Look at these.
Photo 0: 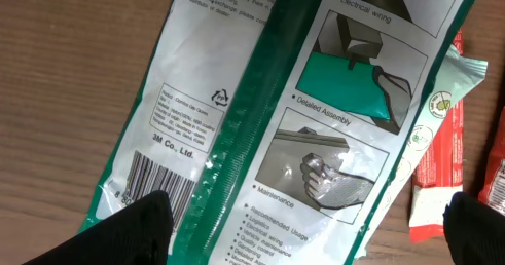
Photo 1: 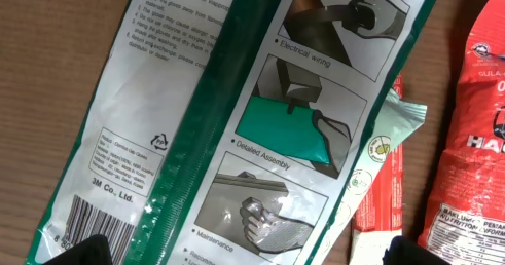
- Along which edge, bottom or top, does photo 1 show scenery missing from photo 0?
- top
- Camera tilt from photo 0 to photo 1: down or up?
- up
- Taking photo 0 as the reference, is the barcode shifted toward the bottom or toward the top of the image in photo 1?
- toward the bottom
